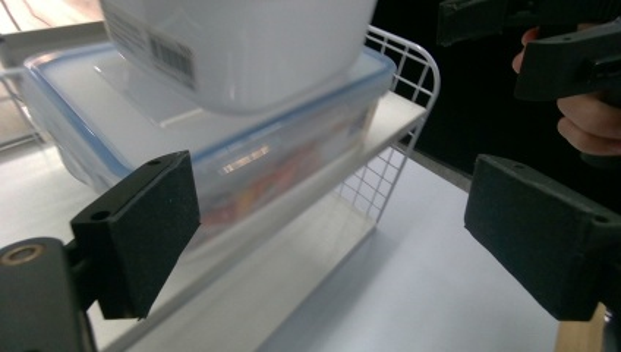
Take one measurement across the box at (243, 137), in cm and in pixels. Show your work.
Real size ≈ 18.8 cm
Edge pixels: (49, 133), (359, 140)
Size in the image = √((359 - 49)² + (140 - 133)²) = 310 px
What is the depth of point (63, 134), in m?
0.145
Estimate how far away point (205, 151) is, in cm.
13.7
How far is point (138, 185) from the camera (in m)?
0.074
